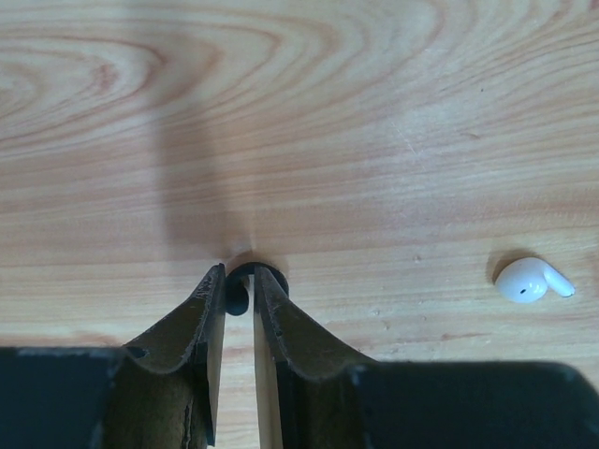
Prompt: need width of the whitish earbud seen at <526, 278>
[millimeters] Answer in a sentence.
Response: The physical width of the whitish earbud seen at <526, 278> comes out to 15 millimeters.

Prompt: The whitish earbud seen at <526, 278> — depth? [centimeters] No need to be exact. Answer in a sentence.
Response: The z-distance from the camera to the whitish earbud seen at <526, 278> is 15 centimeters.

